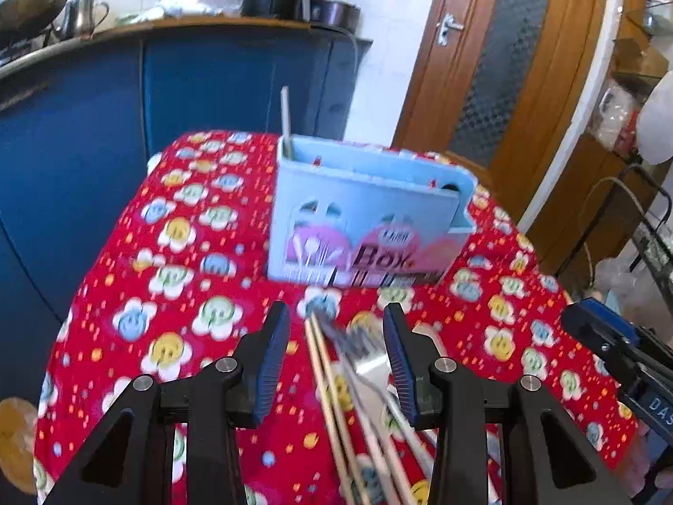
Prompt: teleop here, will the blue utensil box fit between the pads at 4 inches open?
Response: No

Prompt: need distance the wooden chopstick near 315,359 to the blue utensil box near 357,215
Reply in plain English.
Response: Close to 4.4 inches.

